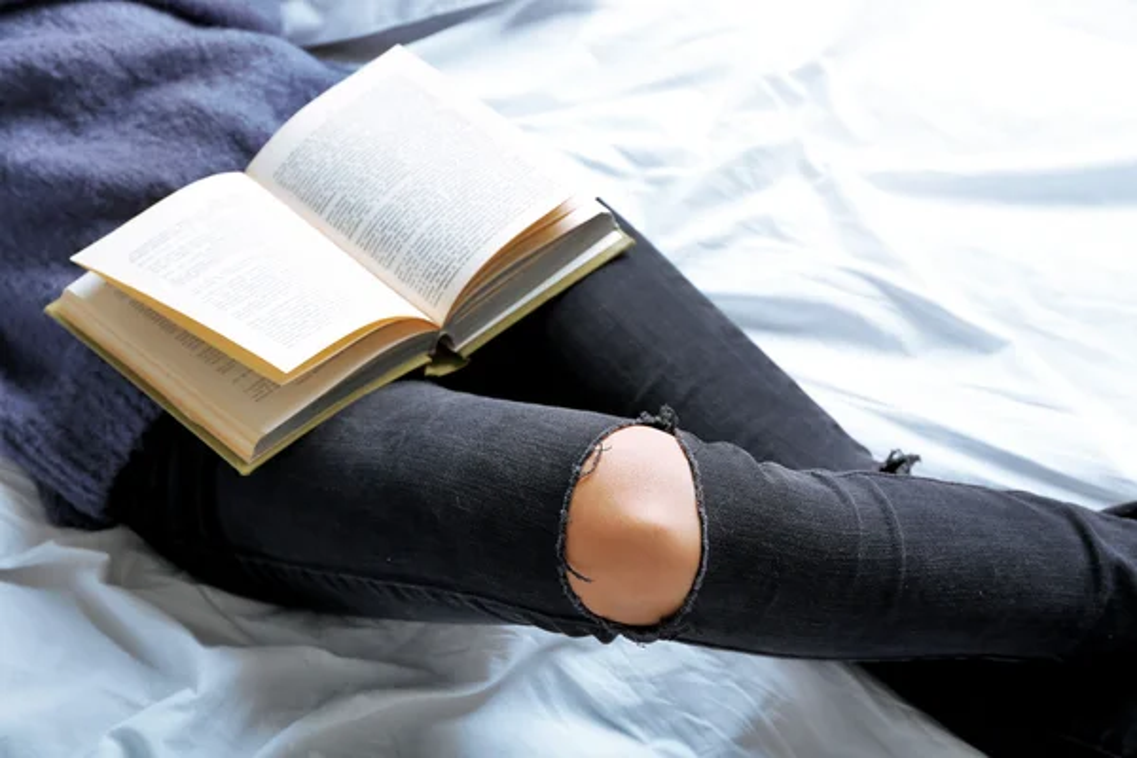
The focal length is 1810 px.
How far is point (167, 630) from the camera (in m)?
0.912
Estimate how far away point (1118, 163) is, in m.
1.128
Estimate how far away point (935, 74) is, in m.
1.205
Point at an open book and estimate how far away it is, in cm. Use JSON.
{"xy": [338, 258], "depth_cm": 92.6}
